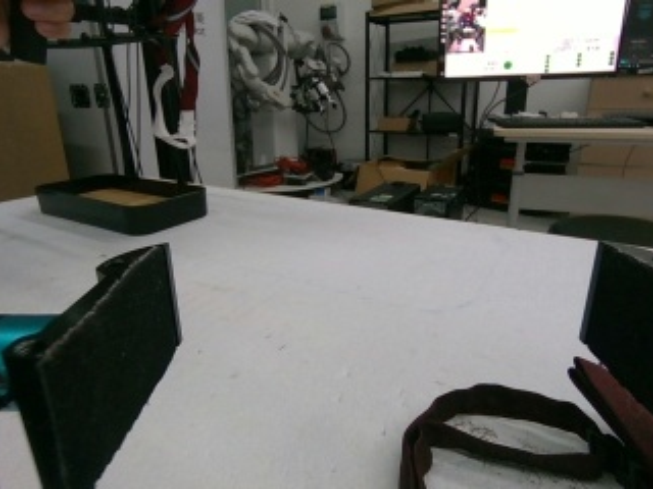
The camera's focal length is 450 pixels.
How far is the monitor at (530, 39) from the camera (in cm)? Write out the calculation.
Actual size ≈ 58.9 cm
Endpoints: (439, 39), (619, 39)
Size in the image = 619 - 439 = 180 px
Depth = focal length × actual size / size in the image = 450 × 58.9 / 180 = 147.2 cm
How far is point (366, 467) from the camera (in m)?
0.165
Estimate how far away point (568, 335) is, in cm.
24.9
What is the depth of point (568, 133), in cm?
128.6
